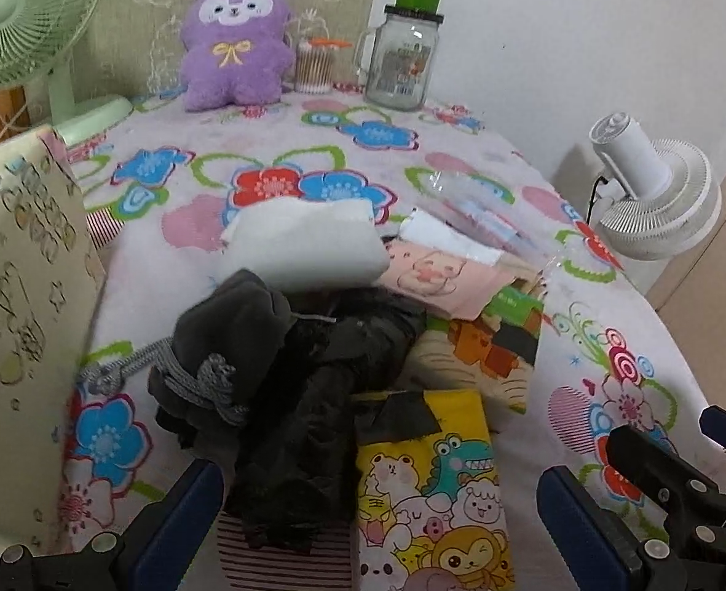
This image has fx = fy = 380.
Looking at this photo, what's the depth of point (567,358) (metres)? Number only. 0.184
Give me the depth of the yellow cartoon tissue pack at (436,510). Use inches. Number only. 4.0
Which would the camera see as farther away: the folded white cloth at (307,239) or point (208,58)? point (208,58)
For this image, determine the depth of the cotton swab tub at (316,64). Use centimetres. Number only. 43.1
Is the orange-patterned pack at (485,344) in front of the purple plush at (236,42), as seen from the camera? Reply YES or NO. YES
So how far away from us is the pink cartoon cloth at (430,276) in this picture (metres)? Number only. 0.169
